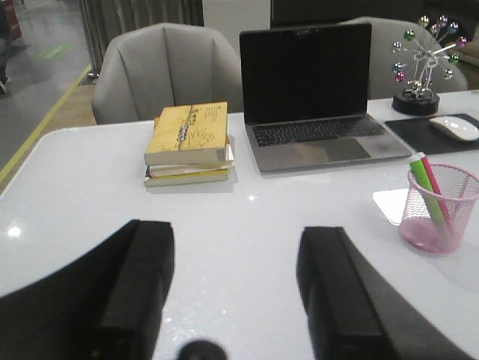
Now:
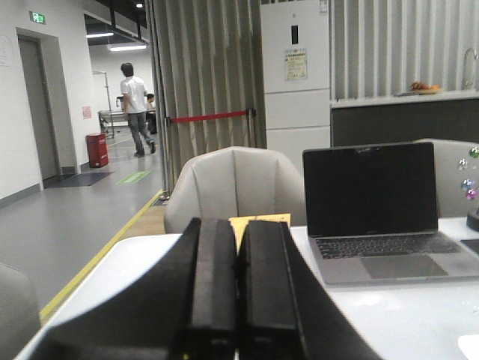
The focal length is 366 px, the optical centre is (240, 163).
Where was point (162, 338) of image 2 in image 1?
on the gripper
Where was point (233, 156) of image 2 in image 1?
[164, 34]
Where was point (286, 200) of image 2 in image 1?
[223, 85]
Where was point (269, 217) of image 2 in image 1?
[207, 106]
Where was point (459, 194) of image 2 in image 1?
[389, 76]
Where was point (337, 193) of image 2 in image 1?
[275, 79]
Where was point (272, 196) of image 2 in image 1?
[209, 80]
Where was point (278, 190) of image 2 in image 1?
[215, 74]
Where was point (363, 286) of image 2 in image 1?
[294, 171]
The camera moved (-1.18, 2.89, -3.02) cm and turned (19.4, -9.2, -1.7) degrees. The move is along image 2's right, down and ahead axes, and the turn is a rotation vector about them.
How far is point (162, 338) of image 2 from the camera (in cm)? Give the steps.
Match in image 1: it moves with the camera, so can't triangulate
Depth ≈ 6.5 cm
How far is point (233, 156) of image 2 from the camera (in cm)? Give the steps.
Match in image 1: (164, 34)
Lens distortion: small
Corrected for the turn = (164, 34) rotated by (-19.4, 9.2, 1.7) degrees = (229, 163)
Disparity in y = 163 - 156 = 7 px, too small to triangulate
Depth ≈ 127.5 cm
